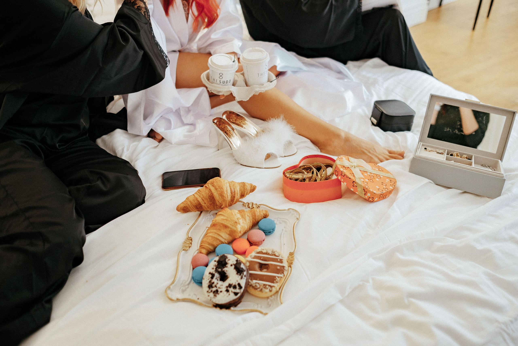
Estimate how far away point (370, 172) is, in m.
1.264
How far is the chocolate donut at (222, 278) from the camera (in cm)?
99.0
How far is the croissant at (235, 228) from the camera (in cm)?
114.7
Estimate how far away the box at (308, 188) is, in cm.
131.6
